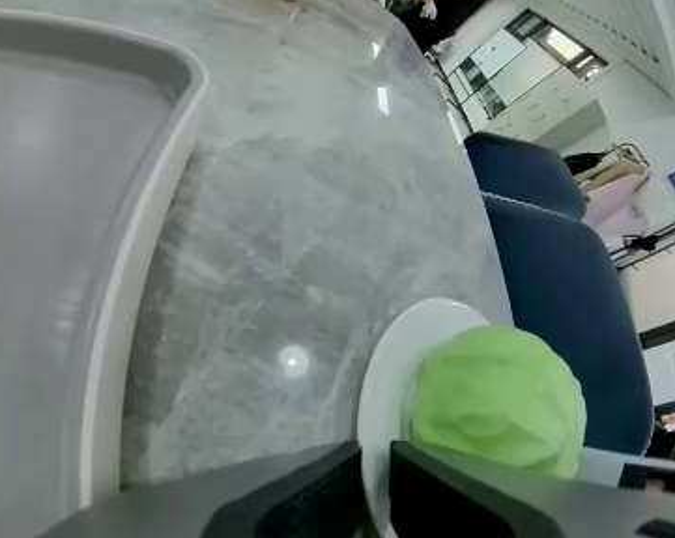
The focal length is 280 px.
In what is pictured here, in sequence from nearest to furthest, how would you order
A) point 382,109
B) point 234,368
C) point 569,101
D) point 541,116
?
point 234,368, point 382,109, point 569,101, point 541,116

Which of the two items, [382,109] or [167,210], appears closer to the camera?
[167,210]

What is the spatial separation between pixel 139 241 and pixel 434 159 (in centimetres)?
27.5

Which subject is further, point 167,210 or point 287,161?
point 287,161

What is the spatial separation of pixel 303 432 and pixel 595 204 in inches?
125.85

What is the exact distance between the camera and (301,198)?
15.1cm

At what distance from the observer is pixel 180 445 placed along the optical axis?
7.6 centimetres

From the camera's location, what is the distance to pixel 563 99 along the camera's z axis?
2553 mm

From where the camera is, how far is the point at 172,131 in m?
0.09

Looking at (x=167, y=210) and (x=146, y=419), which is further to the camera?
(x=167, y=210)

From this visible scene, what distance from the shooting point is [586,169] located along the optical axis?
2155 millimetres

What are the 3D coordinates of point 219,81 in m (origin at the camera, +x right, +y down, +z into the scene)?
(-0.075, -0.119, 0.160)

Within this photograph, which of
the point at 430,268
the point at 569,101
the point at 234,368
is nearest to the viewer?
the point at 234,368

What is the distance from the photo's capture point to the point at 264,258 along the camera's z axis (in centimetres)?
12.3

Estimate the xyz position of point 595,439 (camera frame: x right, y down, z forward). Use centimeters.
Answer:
(24.2, 15.7, 17.0)

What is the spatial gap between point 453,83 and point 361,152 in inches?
244.54

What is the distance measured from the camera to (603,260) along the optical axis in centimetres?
23.7

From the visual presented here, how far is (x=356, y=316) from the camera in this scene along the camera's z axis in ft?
0.44

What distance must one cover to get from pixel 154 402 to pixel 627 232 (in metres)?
3.29

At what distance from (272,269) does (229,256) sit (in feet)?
0.06

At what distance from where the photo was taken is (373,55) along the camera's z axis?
0.34m

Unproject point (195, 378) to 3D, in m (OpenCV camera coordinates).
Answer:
(-0.049, 0.036, 0.088)

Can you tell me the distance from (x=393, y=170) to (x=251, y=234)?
0.14m
